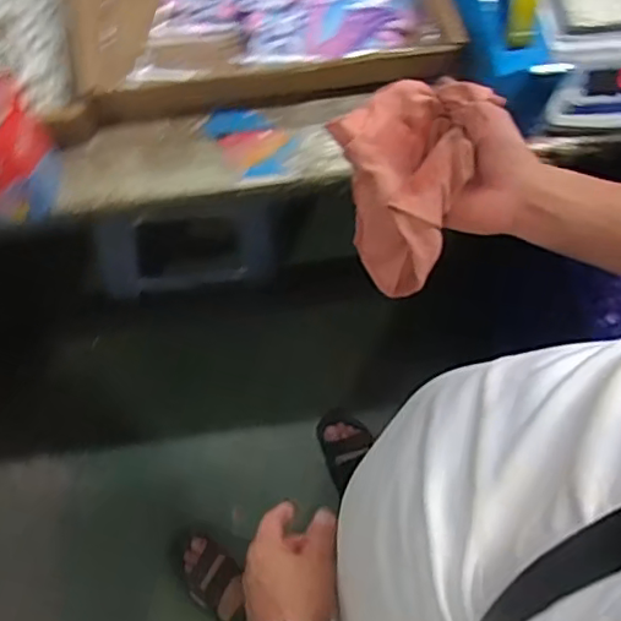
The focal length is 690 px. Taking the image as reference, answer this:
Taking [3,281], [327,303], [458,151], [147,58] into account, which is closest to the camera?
[458,151]

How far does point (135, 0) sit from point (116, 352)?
75.3 cm

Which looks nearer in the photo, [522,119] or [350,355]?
[522,119]

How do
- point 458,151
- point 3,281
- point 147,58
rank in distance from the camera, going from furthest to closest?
point 3,281 > point 147,58 > point 458,151

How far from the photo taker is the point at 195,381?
137.4 cm

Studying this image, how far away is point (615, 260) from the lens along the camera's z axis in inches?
20.09

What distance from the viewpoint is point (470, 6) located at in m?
0.664

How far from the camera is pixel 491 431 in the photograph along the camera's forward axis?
375 mm

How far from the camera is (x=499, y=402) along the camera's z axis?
39.1cm

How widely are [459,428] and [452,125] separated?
0.254 metres

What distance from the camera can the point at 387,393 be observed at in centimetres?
139.3

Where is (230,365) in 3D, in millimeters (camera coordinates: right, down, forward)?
(-159, 107, 1377)

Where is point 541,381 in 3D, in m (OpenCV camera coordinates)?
(0.119, 0.035, 0.380)

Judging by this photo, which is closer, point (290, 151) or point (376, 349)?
point (290, 151)

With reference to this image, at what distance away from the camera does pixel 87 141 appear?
0.667 metres

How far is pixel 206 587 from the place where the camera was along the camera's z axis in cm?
124.2

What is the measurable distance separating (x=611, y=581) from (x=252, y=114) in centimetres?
57.1

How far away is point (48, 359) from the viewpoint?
1.274 meters

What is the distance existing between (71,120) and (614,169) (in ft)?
1.876

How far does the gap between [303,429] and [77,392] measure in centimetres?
44.9

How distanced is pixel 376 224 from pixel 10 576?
1.089 metres

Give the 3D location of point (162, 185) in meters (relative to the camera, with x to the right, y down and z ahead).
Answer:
(-0.148, -0.124, 0.670)
